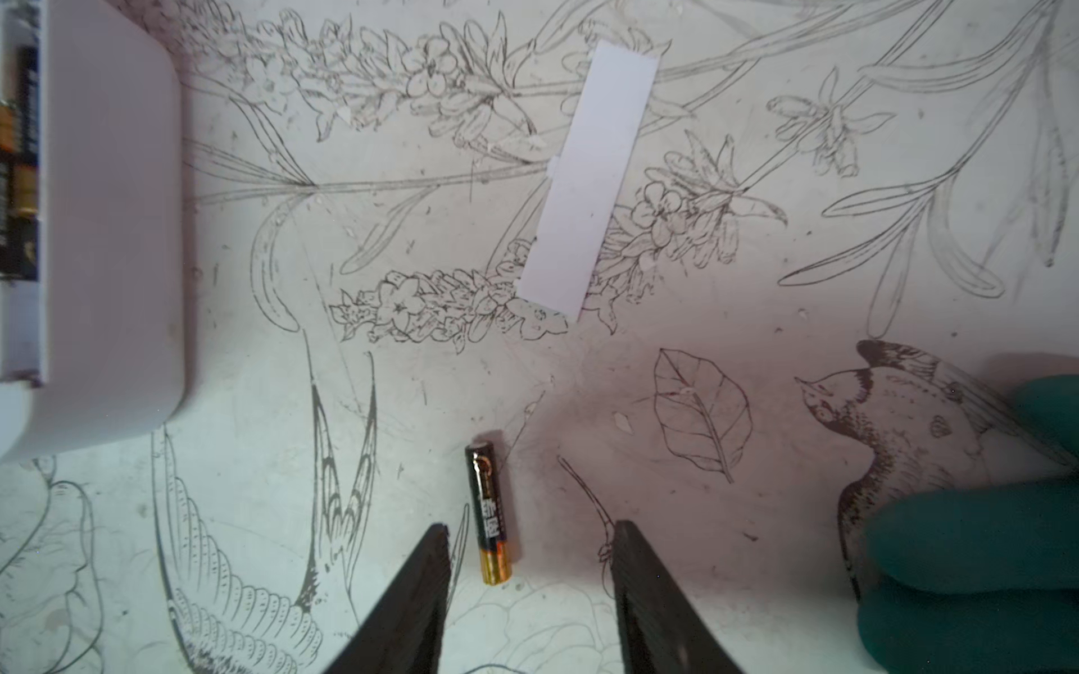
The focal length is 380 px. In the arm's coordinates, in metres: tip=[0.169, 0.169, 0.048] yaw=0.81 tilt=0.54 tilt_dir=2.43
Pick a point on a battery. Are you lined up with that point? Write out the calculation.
Battery: at (490, 514)
Going straight down, the gripper lands at: (536, 489)
Error right in the picture ≈ -0.016 m
Error up in the picture ≈ -0.005 m
Picture right, in the arm's axes = (cos(yaw), sin(yaw)) = (cos(0.81), sin(0.81)) = (0.689, 0.724)
Picture up, in the arm's axes = (-sin(yaw), cos(yaw)) = (-0.724, 0.689)
Move = error right × picture right + error up × picture up = -0.016 × (0.689, 0.724) + (-0.005) × (-0.724, 0.689) = (-0.007, -0.015) m
Target = tip + move = (0.169, 0.169) + (-0.007, -0.015) = (0.162, 0.154) m
Distance to move = √((-0.007)² + (-0.015)²) = 0.017 m
Lined up (within 0.02 m)? 0.017 < 0.02, so yes
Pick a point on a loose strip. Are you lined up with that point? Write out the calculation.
Loose strip: at (589, 181)
Going straight down, the gripper lands at: (536, 489)
Error right in the picture ≈ 0.019 m
Error up in the picture ≈ 0.105 m
Picture right, in the arm's axes = (cos(yaw), sin(yaw)) = (cos(0.81), sin(0.81)) = (0.689, 0.724)
Picture up, in the arm's axes = (-sin(yaw), cos(yaw)) = (-0.724, 0.689)
Move = error right × picture right + error up × picture up = 0.019 × (0.689, 0.724) + 0.105 × (-0.724, 0.689) = (-0.063, 0.086) m
Target = tip + move = (0.169, 0.169) + (-0.063, 0.086) = (0.106, 0.255) m
Distance to move = √((-0.063)² + 0.086²) = 0.107 m
Lined up (within 0.02 m)? 0.107 ≥ 0.02, so no
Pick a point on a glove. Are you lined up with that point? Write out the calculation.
Glove: at (964, 554)
Going straight down, the gripper lands at: (536, 489)
Error right in the picture ≈ 0.132 m
Error up in the picture ≈ -0.011 m
Picture right, in the arm's axes = (cos(yaw), sin(yaw)) = (cos(0.81), sin(0.81)) = (0.689, 0.724)
Picture up, in the arm's axes = (-sin(yaw), cos(yaw)) = (-0.724, 0.689)
Move = error right × picture right + error up × picture up = 0.132 × (0.689, 0.724) + (-0.011) × (-0.724, 0.689) = (0.099, 0.088) m
Target = tip + move = (0.169, 0.169) + (0.099, 0.088) = (0.268, 0.257) m
Distance to move = √(0.099² + 0.088²) = 0.132 m
Lined up (within 0.02 m)? 0.132 ≥ 0.02, so no
